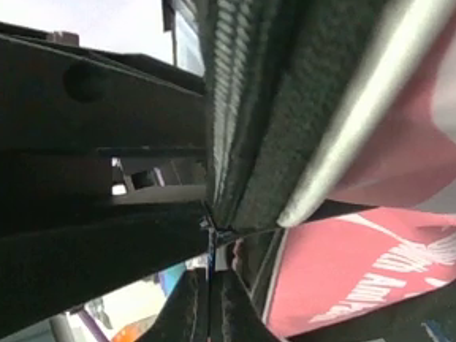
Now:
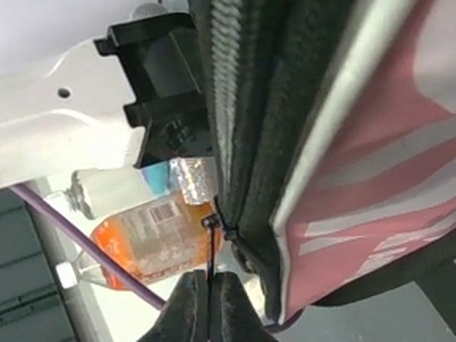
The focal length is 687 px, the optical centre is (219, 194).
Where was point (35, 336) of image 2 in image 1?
out of view
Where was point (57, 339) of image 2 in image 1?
out of view
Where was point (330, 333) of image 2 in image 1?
out of view
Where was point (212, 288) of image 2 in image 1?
on the gripper
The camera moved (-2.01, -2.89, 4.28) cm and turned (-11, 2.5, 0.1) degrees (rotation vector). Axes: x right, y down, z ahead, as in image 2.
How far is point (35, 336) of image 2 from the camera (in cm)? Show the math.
Same point in image 1: out of view, so can't triangulate
Depth ≈ 240.0 cm
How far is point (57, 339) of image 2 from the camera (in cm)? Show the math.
Same point in image 1: out of view, so can't triangulate
Depth ≈ 240.5 cm
